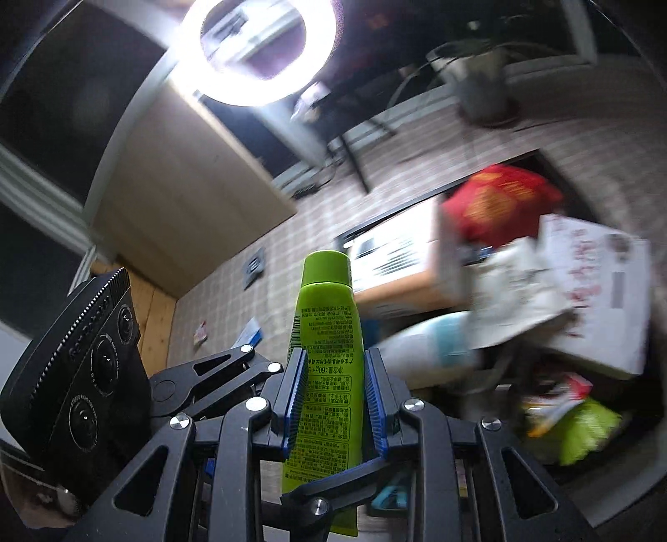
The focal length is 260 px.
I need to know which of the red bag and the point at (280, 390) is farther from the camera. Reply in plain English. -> Probably the red bag.
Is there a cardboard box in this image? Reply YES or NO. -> YES.
